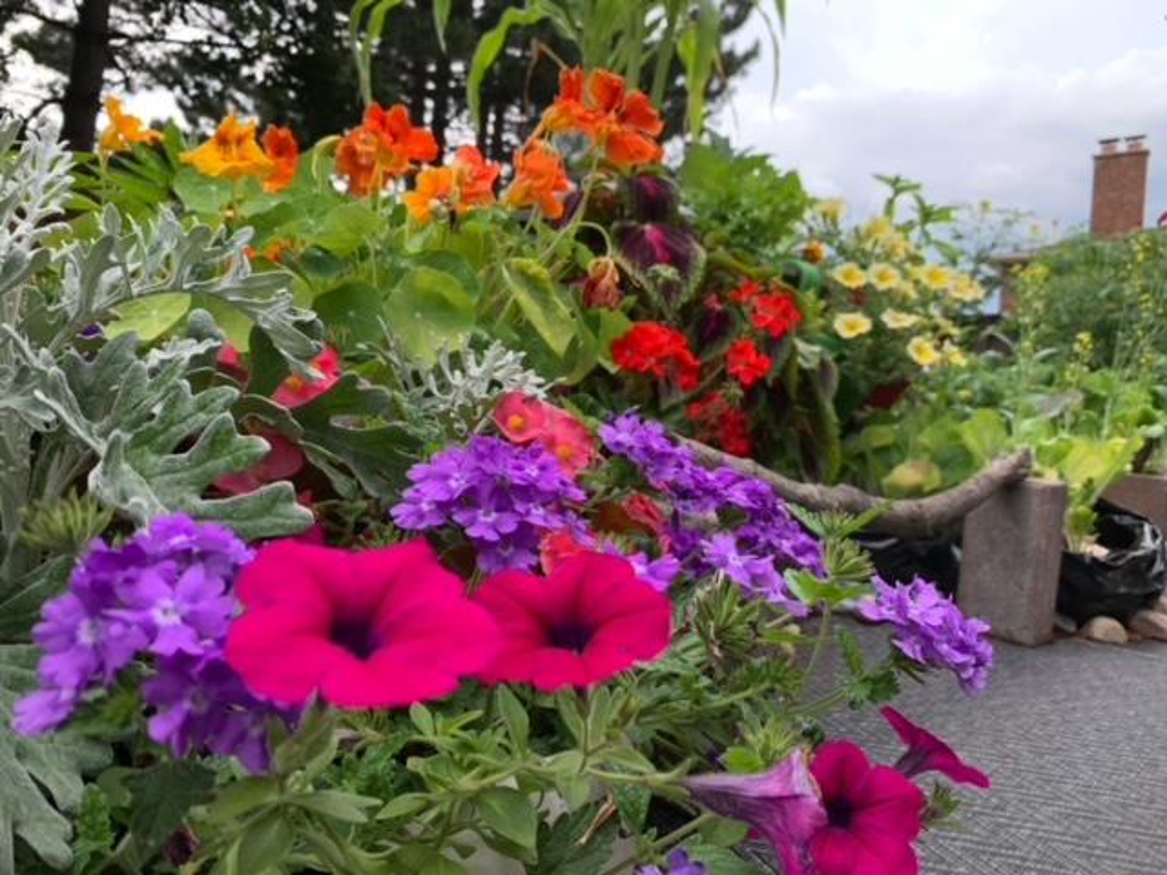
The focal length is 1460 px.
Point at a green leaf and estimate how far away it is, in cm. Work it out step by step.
Location: (161, 440)
Endpoints: (37, 363), (296, 531)
Span in the image = √((296 − 37)² + (531 − 363)²) = 309 px
Real span ≈ 9.5 cm
Depth = focal length × real span / span in the image = 1460 × 9.5 / 309 = 44.9 cm
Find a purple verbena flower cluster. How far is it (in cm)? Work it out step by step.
Location: (163, 627)
Endpoints: (79, 562), (265, 751)
Span in the image = √((265 − 79)² + (751 − 562)²) = 265 px
Real span ≈ 6.7 cm
Depth = focal length × real span / span in the image = 1460 × 6.7 / 265 = 36.9 cm
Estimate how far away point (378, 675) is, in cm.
36.5
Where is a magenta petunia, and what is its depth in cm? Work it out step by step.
Location: (354, 626)
Endpoints: (234, 622), (496, 633)
Span in the image = √((496 − 234)² + (633 − 622)²) = 262 px
Real span ≈ 6.7 cm
Depth = focal length × real span / span in the image = 1460 × 6.7 / 262 = 37.3 cm
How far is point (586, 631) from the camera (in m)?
0.411
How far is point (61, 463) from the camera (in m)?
0.487
